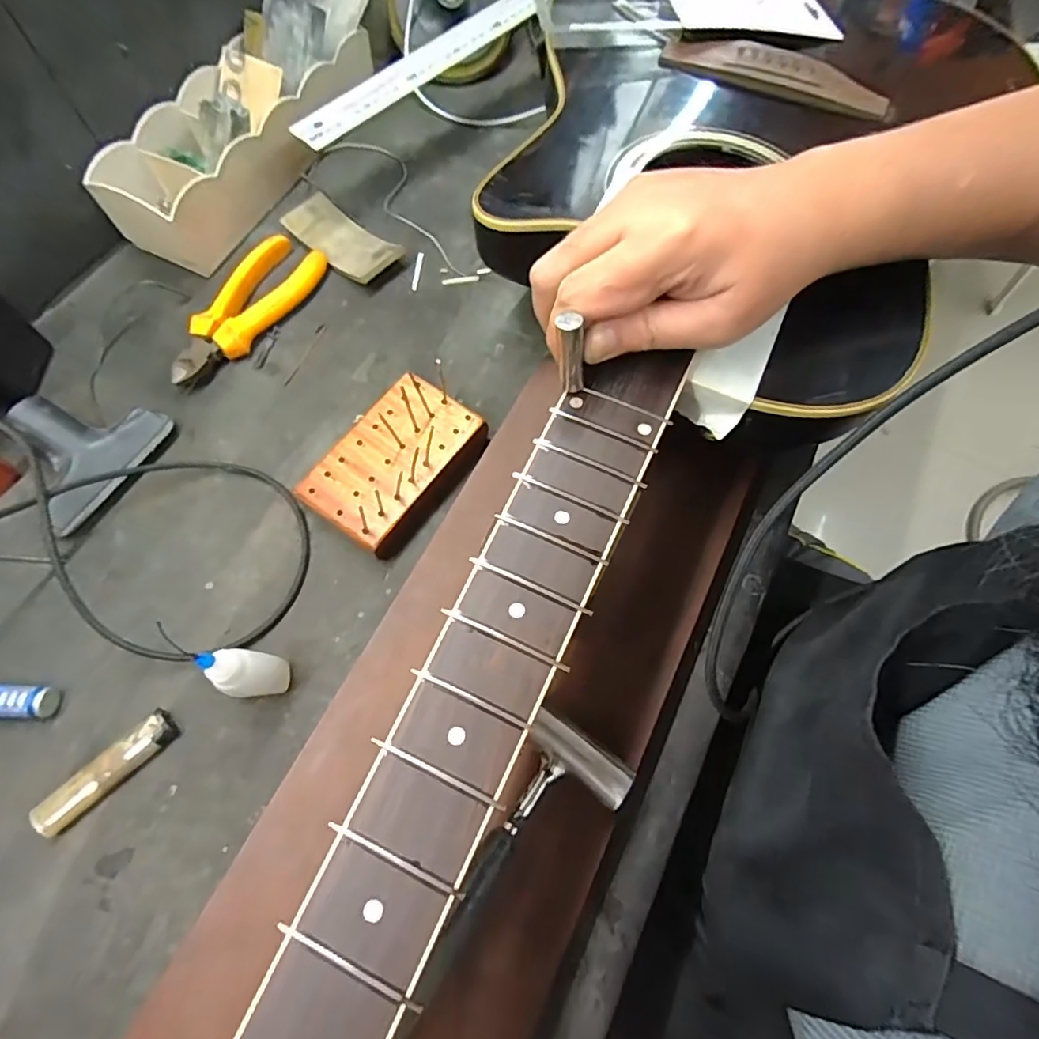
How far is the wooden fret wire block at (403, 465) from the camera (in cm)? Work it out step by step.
Opposite edges: (452, 397), (338, 529)
Actual size ≈ 12.2 cm
Apparent size = √((452 - 338)² + (529 - 397)²) = 174 px
Focal length ≈ 560 px
Distance from the camera = focal length × actual size / apparent size = 560 × 12.2 / 174 = 39.3 cm
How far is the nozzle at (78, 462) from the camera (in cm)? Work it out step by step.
Opposite edges: (7, 420), (173, 421)
Actual size ≈ 11.5 cm
Apparent size = √((173 - 7)² + (421 - 420)²) = 166 px
Distance from the camera = focal length × actual size / apparent size = 560 × 11.5 / 166 = 38.8 cm
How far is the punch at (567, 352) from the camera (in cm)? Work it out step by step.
Opposite edges: (567, 311), (577, 394)
Actual size ≈ 3.9 cm
Apparent size = √((577 - 567)² + (394 - 311)²) = 84 px
Distance from the camera = focal length × actual size / apparent size = 560 × 3.9 / 84 = 26.0 cm
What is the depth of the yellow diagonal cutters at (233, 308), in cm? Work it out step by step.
Opposite edges: (314, 250), (177, 387)
Actual size ≈ 15.3 cm
Apparent size = √((314 - 177)² + (387 - 250)²) = 194 px
Distance from the camera = focal length × actual size / apparent size = 560 × 15.3 / 194 = 44.2 cm
